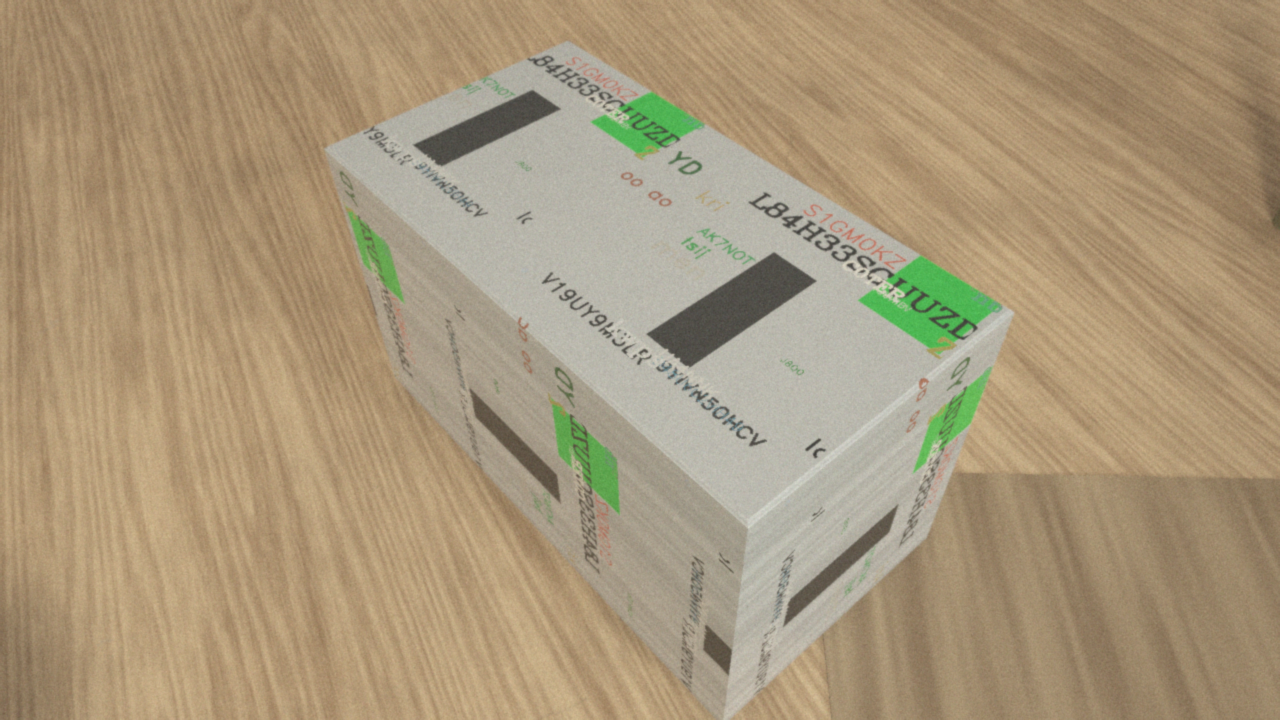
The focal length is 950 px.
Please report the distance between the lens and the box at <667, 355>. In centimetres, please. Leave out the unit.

15.9

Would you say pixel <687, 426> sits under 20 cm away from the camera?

Yes.

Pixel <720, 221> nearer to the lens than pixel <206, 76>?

Yes.

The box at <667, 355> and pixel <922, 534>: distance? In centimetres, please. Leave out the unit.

9.1

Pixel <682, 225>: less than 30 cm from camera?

Yes.

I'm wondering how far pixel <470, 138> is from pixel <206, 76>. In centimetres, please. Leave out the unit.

21.6

